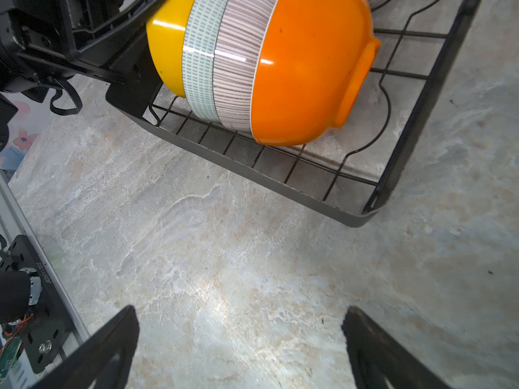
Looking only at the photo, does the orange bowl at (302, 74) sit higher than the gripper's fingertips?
yes

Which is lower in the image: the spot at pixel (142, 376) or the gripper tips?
the spot at pixel (142, 376)

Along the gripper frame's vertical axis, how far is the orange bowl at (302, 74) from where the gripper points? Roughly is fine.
up: 0.09 m

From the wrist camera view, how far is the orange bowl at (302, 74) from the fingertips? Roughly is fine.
0.13 m

